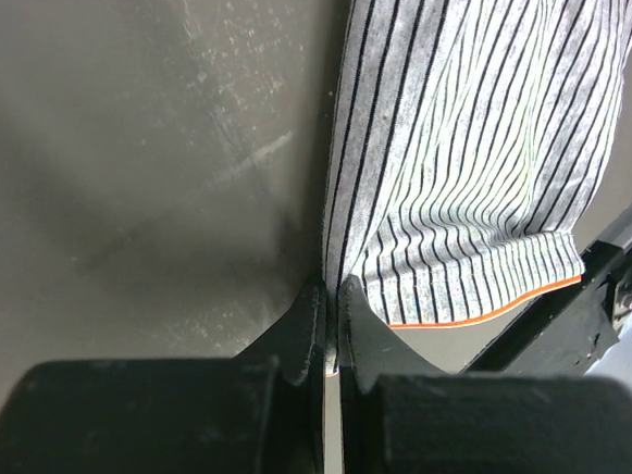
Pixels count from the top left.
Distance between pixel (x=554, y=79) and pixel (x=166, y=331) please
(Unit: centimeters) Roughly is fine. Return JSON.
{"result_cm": 18}
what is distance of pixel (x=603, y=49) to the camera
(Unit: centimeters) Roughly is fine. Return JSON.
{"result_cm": 18}
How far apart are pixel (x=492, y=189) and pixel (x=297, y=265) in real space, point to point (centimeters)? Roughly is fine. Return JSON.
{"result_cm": 9}
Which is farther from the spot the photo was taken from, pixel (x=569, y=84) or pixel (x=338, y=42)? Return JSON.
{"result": "pixel (x=569, y=84)"}
